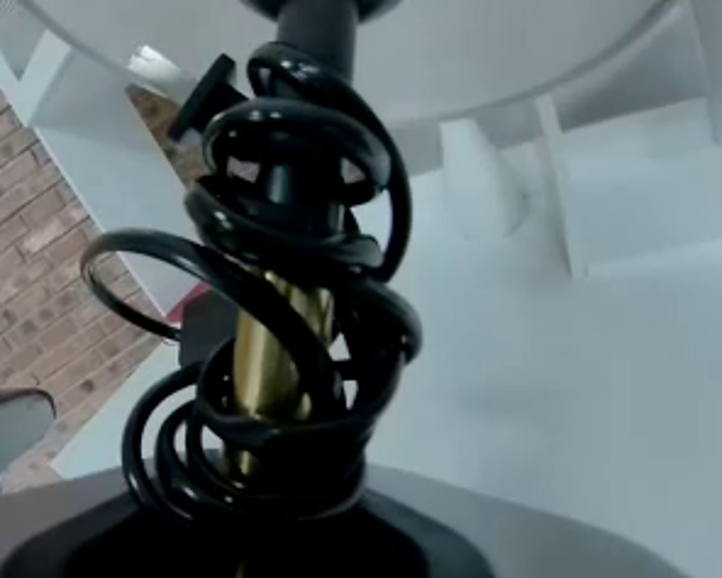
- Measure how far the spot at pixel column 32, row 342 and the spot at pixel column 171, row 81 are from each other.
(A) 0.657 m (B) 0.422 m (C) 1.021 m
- C
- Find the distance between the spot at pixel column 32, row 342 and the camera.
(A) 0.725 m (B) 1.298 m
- A
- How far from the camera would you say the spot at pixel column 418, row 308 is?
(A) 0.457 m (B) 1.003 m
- A
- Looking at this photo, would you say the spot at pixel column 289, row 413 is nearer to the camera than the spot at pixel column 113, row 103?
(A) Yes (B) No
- A
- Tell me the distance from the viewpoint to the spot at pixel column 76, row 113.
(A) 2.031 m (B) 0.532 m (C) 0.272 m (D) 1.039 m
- B
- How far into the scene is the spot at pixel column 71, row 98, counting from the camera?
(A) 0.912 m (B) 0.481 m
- B
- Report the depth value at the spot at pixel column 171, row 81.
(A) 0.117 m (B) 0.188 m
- A
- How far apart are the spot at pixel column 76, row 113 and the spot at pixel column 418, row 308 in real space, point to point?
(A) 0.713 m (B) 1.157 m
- A
